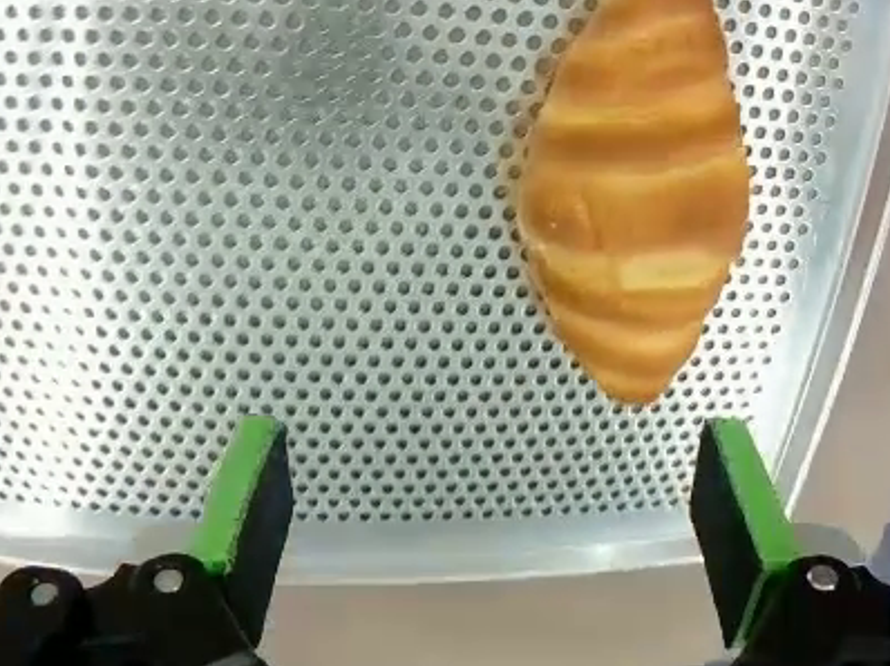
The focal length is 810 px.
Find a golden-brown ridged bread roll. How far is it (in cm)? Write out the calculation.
Pixel: (636, 162)
Edges: (526, 155), (748, 194)
Span in the image = sqrt((748 - 526)^2 + (194 - 155)^2) = 225 px
Actual span ≈ 6.6 cm
Distance from the camera = focal length * actual span / span in the image = 810 * 6.6 / 225 = 23.8 cm
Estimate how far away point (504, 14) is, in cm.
24.3
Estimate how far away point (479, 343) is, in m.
0.283
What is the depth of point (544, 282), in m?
0.249
